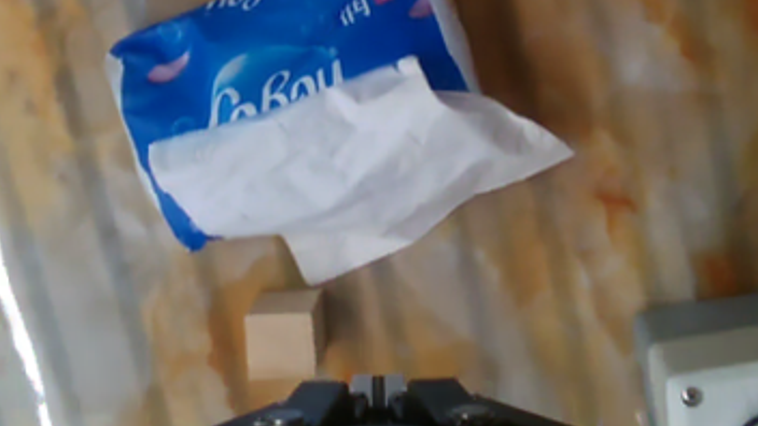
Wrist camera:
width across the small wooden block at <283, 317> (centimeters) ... 3
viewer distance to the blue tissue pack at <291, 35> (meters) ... 0.39
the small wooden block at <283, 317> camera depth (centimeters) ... 42
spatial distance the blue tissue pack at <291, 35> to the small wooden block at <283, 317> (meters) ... 0.12
